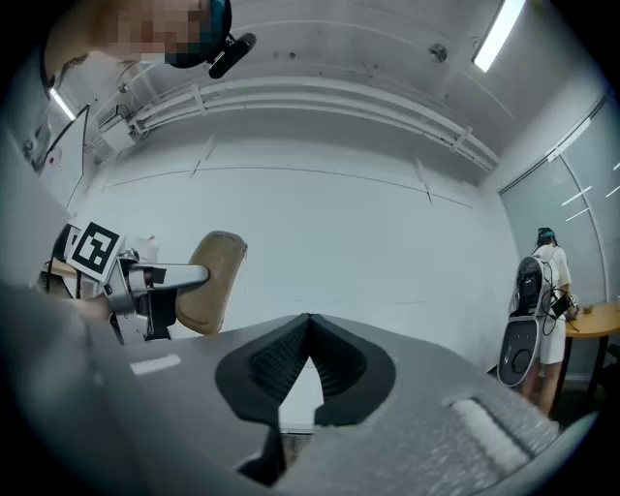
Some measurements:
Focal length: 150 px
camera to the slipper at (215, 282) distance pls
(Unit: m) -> 0.199
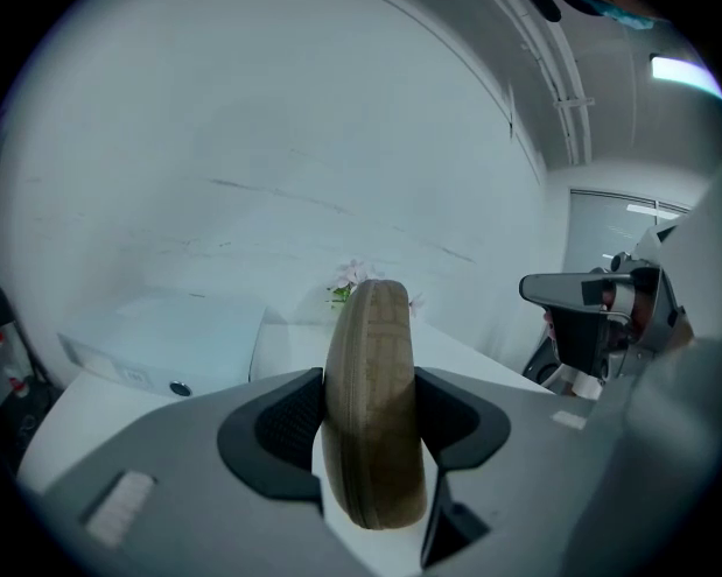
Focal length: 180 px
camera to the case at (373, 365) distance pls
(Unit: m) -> 0.096
